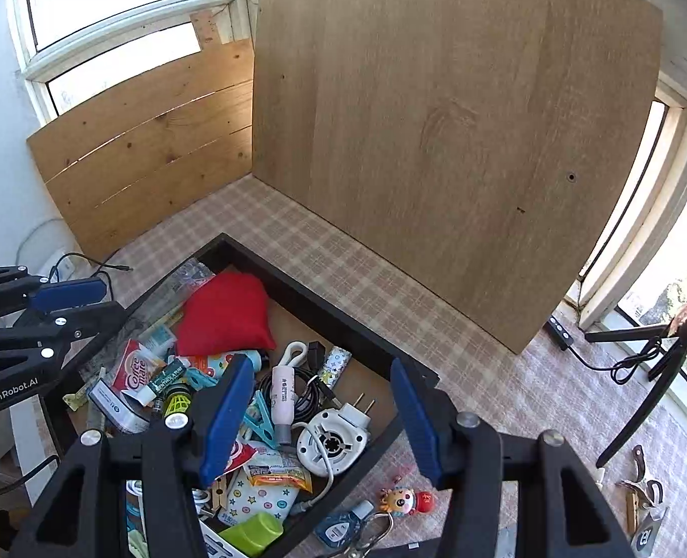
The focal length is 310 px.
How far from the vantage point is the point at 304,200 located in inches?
19.01

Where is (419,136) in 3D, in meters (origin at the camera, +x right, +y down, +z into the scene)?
(0.083, -0.151, 0.299)

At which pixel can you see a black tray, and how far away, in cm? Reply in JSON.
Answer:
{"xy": [321, 307], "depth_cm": 31.4}

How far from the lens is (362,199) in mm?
397

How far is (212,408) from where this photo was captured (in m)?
0.082

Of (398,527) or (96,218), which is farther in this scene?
(96,218)

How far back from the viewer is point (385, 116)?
0.315 m

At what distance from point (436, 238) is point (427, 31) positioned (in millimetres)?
231

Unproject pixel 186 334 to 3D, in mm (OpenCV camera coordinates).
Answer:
(-160, 57, 285)

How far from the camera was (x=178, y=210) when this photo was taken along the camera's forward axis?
50.0cm

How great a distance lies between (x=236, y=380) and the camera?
0.324 feet

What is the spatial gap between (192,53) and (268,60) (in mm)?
160

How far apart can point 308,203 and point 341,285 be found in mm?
164

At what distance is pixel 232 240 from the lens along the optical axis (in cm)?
37.9

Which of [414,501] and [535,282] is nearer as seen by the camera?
[414,501]

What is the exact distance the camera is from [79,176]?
345 millimetres

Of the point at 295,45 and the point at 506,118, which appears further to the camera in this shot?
the point at 295,45

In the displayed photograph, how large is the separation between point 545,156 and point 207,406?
0.975 feet

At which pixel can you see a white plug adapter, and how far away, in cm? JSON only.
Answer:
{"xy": [333, 435], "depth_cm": 23.1}

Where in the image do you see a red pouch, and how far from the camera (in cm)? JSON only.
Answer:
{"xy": [225, 315], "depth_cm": 31.0}
